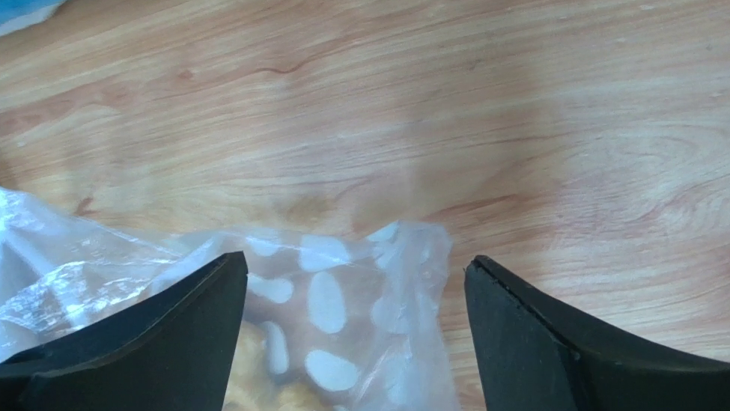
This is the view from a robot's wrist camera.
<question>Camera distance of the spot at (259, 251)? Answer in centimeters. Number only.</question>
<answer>26.3</answer>
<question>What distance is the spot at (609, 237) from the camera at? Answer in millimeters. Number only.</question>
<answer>212</answer>
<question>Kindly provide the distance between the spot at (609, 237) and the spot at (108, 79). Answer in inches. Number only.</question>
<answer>10.8</answer>
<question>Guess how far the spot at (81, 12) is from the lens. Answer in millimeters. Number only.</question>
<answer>270</answer>
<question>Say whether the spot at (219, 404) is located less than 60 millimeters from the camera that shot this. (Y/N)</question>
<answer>N.</answer>
